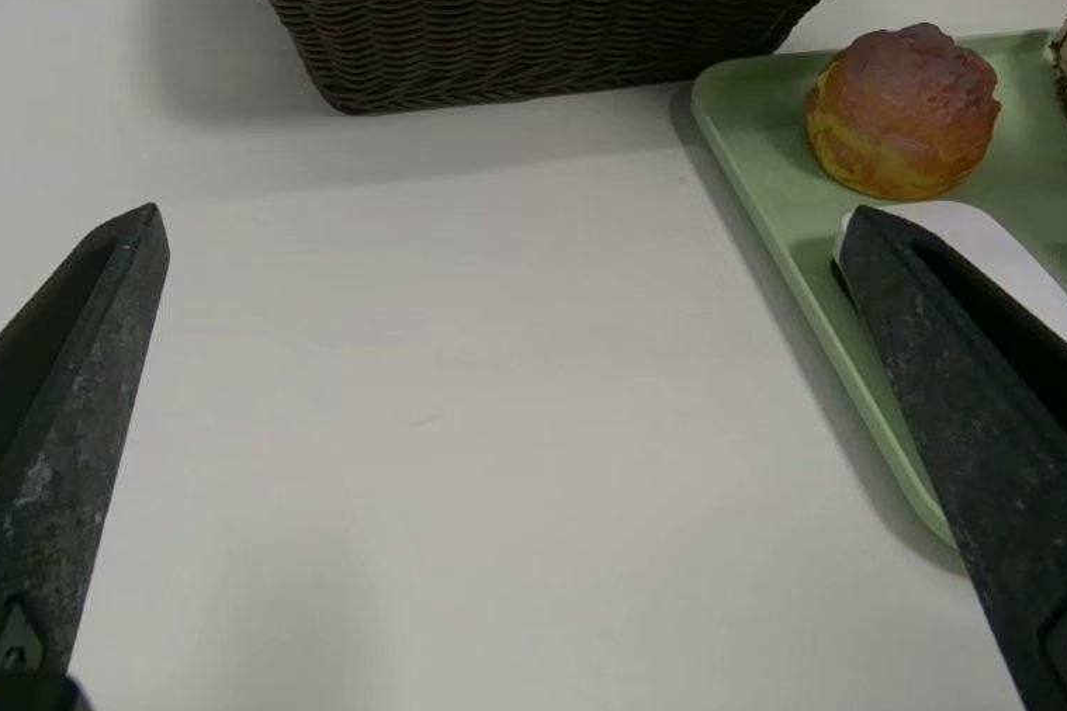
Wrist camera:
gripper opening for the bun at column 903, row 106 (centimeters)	7
